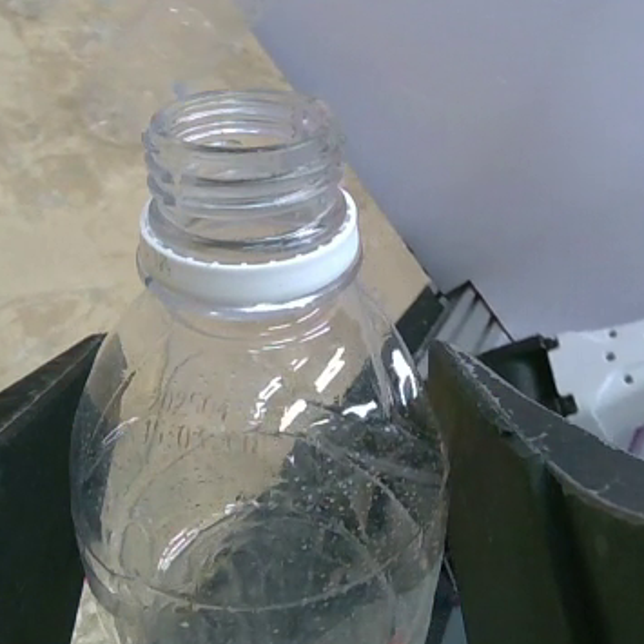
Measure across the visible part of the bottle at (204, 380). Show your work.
True size ≈ 5.2 cm
Endpoints: (89, 380), (418, 380)
Size in the image = 418 − 89 = 329 px
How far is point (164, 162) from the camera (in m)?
0.091
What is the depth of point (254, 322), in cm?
9.6
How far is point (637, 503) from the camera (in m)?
0.070
